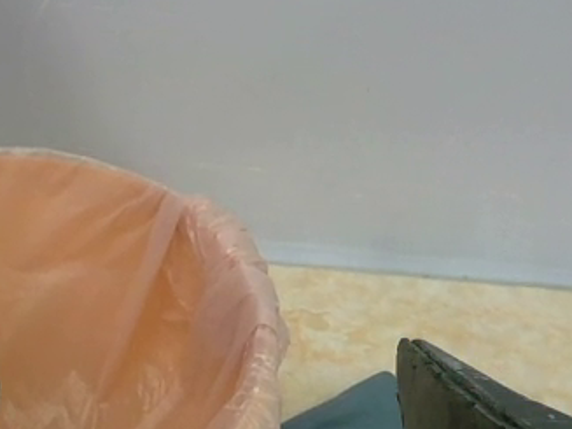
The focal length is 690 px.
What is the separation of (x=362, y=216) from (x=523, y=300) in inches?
7.59

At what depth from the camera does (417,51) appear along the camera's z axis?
64.8 cm

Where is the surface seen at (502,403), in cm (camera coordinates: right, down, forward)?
(3.3, 2.9, 10.7)

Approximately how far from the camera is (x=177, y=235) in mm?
348

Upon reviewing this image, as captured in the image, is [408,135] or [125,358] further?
[408,135]

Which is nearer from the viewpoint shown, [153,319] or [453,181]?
[153,319]

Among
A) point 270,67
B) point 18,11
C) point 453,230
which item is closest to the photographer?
point 18,11

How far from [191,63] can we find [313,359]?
0.291 meters

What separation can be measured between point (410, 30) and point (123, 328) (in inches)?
15.52

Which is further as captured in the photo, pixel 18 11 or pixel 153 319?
pixel 18 11

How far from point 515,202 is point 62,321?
525mm

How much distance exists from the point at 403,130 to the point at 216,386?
17.24 inches

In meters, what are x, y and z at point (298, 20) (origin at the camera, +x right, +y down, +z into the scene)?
(0.009, -0.169, 0.618)

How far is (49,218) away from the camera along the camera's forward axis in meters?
0.371

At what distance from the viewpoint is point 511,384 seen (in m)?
0.648

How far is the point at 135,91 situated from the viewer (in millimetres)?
638

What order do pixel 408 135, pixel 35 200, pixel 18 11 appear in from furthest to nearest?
1. pixel 408 135
2. pixel 18 11
3. pixel 35 200

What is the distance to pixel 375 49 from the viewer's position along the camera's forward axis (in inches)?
25.32

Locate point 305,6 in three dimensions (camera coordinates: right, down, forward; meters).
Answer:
(0.014, -0.179, 0.612)

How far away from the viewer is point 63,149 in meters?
0.664

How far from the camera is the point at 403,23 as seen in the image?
2.074 feet

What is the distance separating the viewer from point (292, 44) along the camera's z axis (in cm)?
63.0

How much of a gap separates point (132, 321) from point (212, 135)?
12.75 inches
